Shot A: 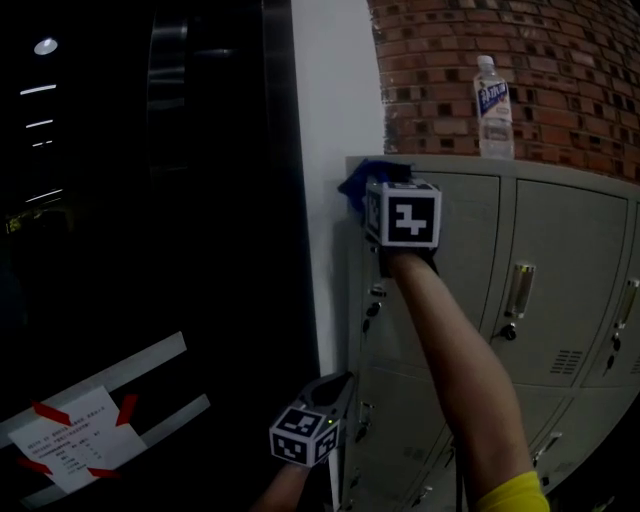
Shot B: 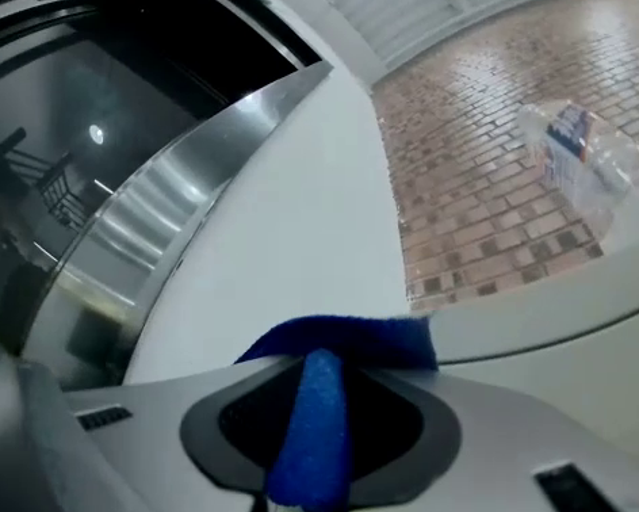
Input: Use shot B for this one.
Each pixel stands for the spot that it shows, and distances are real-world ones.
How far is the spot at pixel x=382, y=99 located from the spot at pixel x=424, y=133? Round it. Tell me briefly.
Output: It comes to 1.22m.
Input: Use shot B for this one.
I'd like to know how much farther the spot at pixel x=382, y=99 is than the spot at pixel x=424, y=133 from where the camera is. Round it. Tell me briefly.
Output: The gap is 0.79m.
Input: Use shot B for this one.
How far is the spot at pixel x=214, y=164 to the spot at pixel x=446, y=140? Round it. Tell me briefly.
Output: Estimated: 1.00m.
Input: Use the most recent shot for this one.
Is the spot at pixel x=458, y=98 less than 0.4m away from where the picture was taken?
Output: No.
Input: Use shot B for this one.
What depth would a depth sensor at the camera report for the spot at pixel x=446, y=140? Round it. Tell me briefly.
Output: I'd estimate 0.77m.
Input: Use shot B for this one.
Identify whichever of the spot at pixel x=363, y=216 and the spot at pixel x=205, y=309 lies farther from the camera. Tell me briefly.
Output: I'd go with the spot at pixel x=363, y=216.
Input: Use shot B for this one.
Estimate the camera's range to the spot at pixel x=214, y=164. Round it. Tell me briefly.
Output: It's about 0.21m away.
